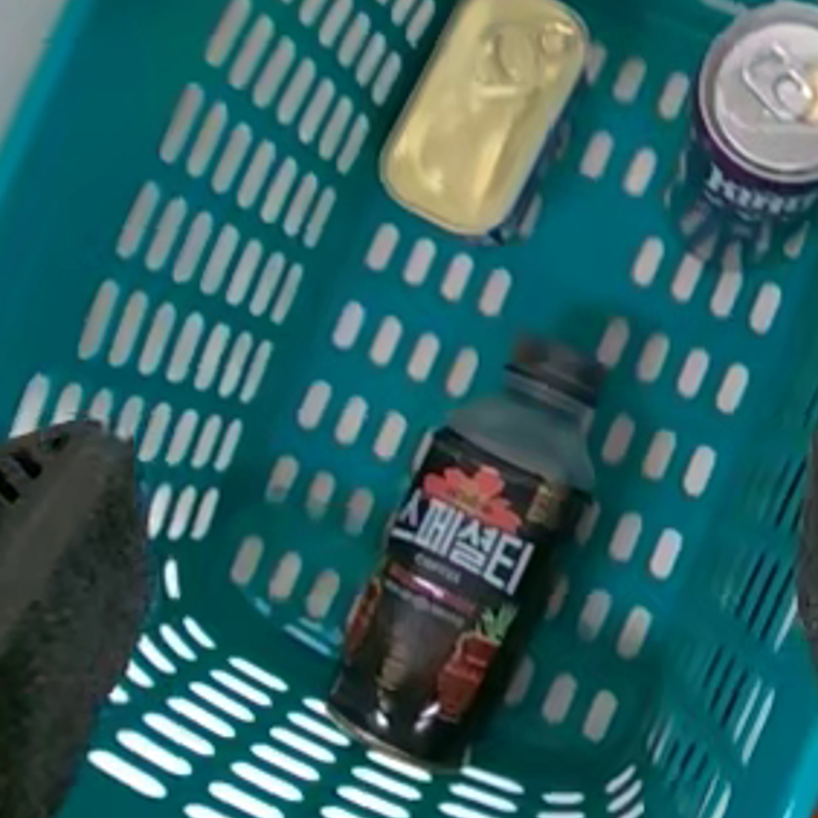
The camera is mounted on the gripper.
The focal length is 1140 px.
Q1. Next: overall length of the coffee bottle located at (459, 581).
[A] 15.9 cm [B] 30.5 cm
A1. A

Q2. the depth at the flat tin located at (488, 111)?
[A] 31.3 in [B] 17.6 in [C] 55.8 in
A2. B

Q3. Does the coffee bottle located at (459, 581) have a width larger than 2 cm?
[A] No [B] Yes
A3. B

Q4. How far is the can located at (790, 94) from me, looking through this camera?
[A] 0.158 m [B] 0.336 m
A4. B

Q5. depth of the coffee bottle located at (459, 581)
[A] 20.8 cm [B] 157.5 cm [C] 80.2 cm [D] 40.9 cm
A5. D

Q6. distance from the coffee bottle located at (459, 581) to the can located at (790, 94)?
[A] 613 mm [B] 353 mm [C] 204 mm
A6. C

